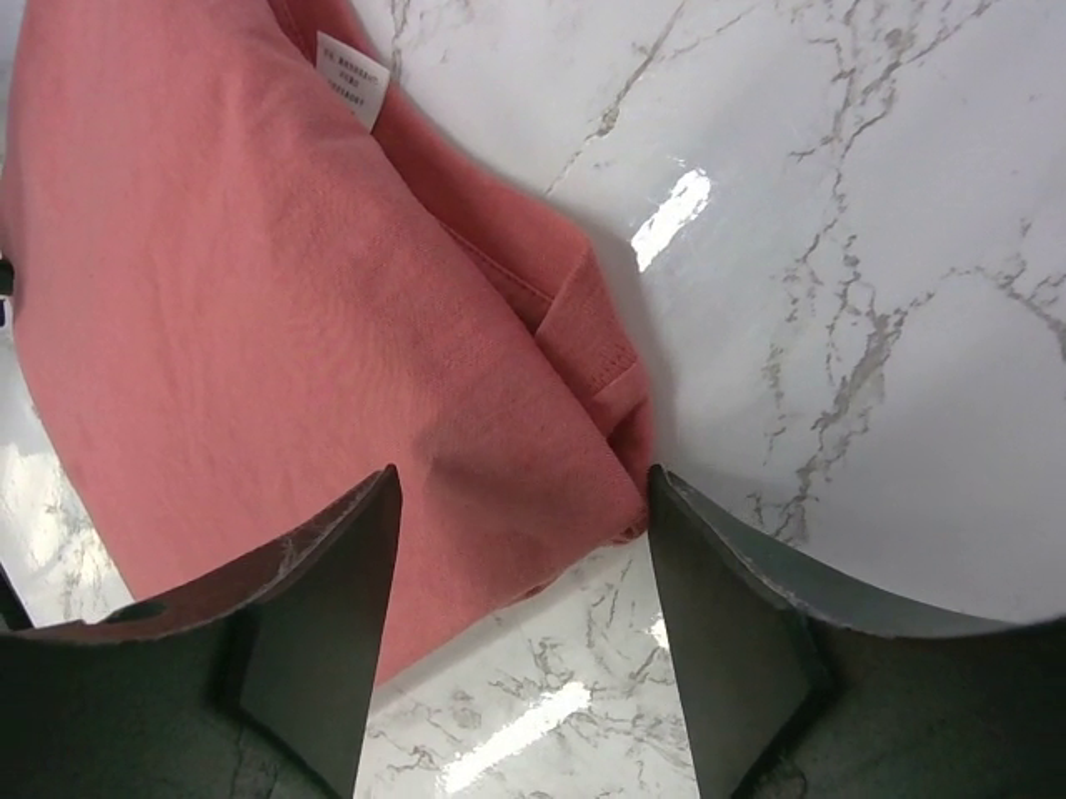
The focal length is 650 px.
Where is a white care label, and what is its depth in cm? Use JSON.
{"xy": [355, 80], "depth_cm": 17.5}
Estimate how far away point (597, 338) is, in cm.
14.4
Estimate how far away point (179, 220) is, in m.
0.184
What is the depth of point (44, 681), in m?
0.046
